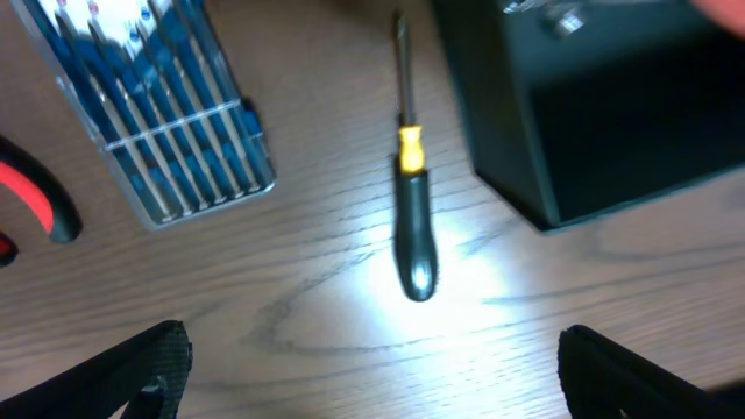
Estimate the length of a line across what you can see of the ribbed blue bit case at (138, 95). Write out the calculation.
Actual span ≈ 7.2 cm
Endpoints: (85, 127), (221, 48)
Apparent span = √((221 − 85)² + (127 − 48)²) = 157 px
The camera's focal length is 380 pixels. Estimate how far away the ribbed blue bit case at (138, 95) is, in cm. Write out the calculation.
Depth = focal length × actual span ÷ apparent span = 380 × 7.2 ÷ 157 = 17.4 cm
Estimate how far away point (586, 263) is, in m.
0.23
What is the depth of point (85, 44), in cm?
16.8
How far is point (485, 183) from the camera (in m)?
0.20
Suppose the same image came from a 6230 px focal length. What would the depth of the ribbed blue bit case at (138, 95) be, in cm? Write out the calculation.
Depth = focal length × actual span ÷ apparent span = 6230 × 7.2 ÷ 157 = 285.7 cm
